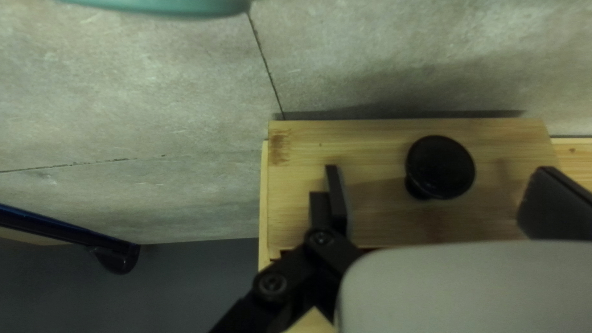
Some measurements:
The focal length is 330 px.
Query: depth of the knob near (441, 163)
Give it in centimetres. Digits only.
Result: 16
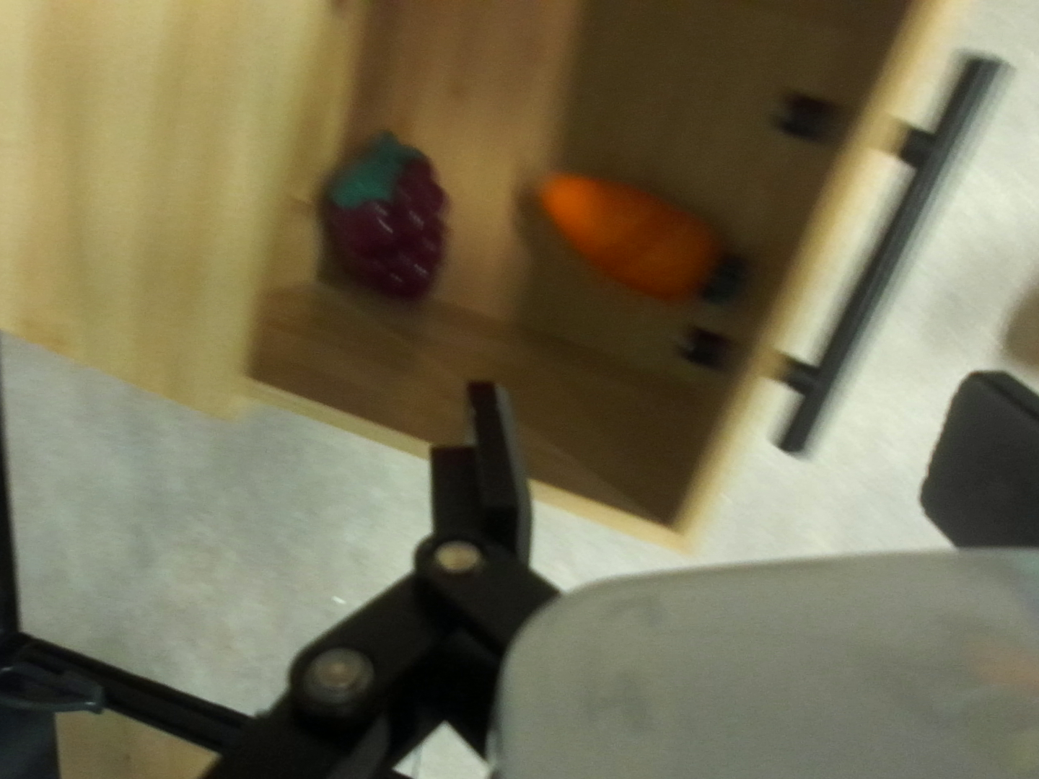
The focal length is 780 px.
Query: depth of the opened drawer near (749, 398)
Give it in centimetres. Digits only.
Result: 20
